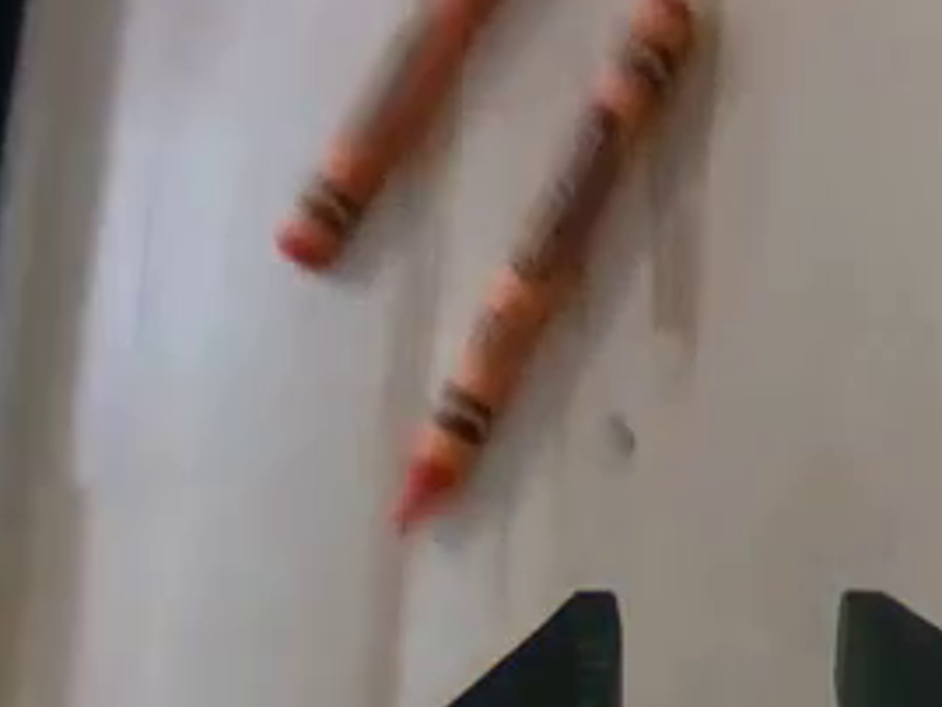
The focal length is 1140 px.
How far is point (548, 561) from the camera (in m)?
0.171
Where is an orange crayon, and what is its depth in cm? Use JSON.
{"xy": [541, 274], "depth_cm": 17.4}
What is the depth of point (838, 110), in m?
0.165
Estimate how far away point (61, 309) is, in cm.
20.8
